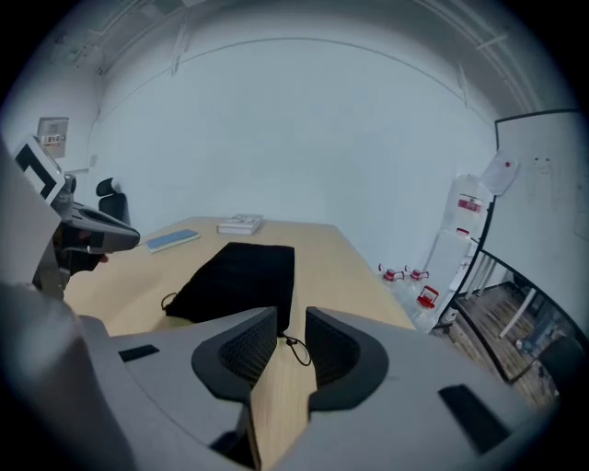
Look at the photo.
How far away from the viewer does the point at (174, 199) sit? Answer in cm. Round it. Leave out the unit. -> 80
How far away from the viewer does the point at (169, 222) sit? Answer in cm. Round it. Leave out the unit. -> 85
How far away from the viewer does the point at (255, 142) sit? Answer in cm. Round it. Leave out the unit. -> 69
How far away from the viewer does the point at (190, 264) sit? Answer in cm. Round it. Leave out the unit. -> 34
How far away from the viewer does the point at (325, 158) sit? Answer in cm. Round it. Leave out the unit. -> 71
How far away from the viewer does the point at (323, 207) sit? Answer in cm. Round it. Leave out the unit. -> 80
